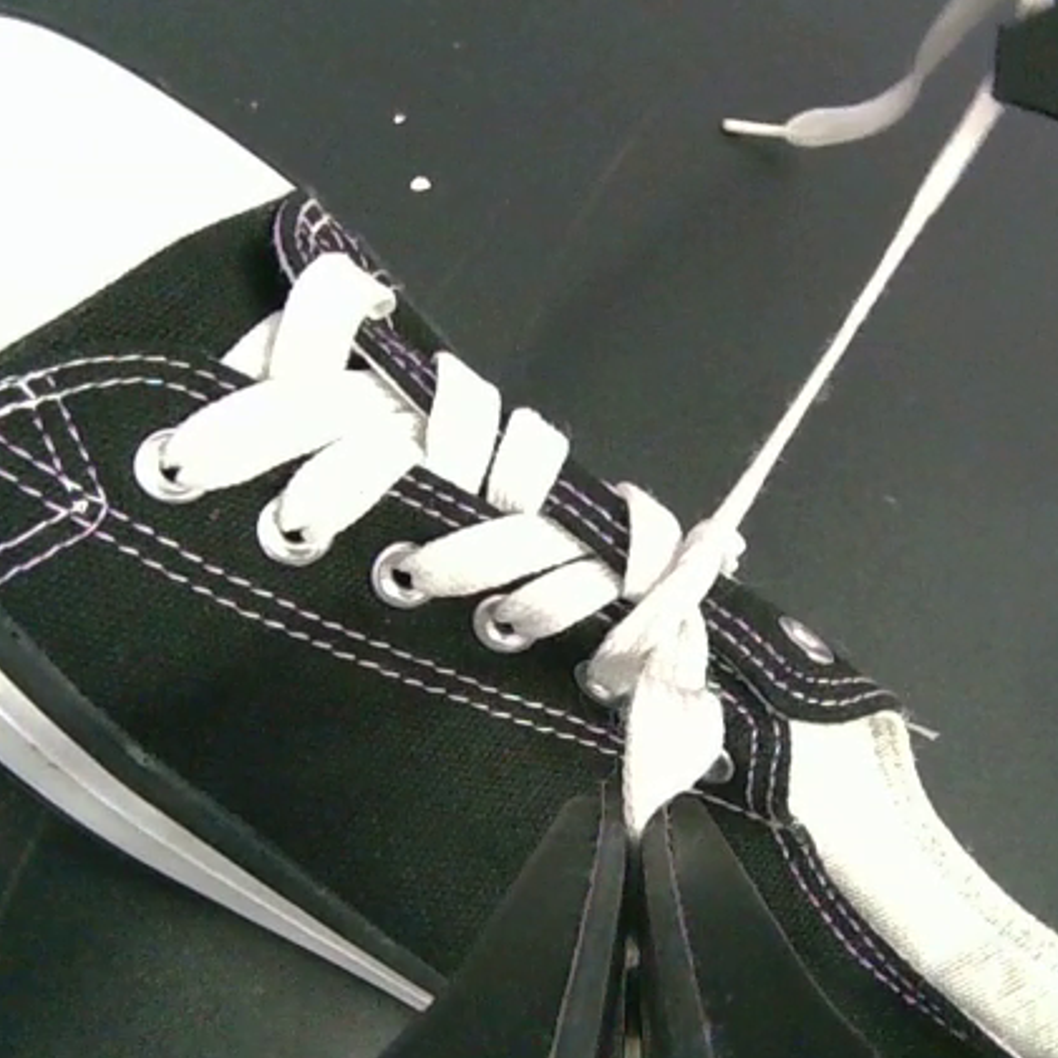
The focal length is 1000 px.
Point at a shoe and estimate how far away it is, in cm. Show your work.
Pixel: (182, 527)
Endpoints: (241, 913), (591, 477)
Size in the image = √((591 − 241)² + (913 − 477)²) = 559 px
True size ≈ 7.5 cm
Distance = focal length × true size ÷ size in the image = 1000 × 7.5 ÷ 559 = 13.4 cm
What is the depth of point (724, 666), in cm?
12.8
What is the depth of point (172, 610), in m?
0.128
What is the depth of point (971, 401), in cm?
29.0
